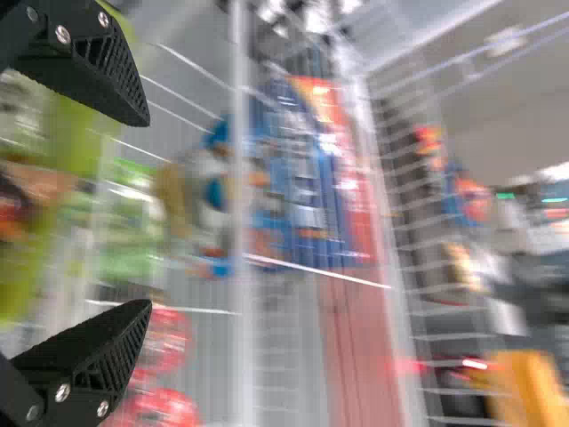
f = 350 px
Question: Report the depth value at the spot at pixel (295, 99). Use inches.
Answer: From where the picture was taken, the spot at pixel (295, 99) is about 18.8 in away.

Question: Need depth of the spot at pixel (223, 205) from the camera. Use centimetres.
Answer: The depth of the spot at pixel (223, 205) is 46.5 cm.

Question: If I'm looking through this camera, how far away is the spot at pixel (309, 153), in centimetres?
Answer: Seen from the camera, the spot at pixel (309, 153) lies at a depth of 45.9 cm.

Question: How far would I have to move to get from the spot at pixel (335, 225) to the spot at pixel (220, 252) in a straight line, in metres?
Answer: The distance of the spot at pixel (335, 225) from the spot at pixel (220, 252) is about 0.154 m.

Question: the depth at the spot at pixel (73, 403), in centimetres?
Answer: The camera is separated from the spot at pixel (73, 403) by 9.9 cm.

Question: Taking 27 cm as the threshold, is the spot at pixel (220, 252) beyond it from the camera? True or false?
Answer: true

